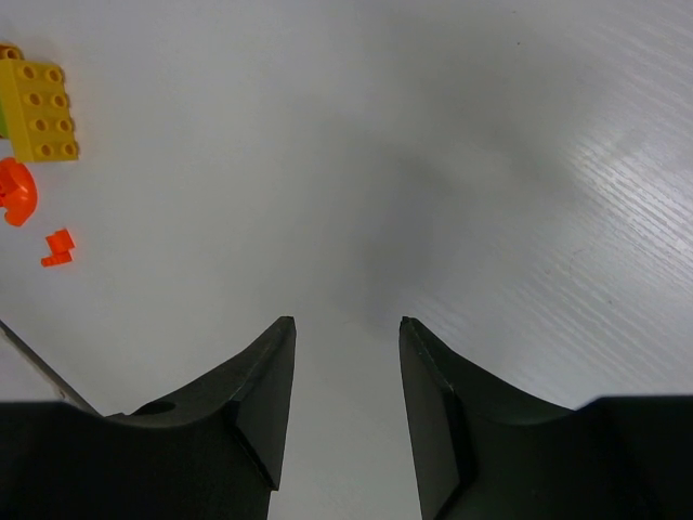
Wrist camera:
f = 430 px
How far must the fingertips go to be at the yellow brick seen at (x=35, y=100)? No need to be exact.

~11 inches

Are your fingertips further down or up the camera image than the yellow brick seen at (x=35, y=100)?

down

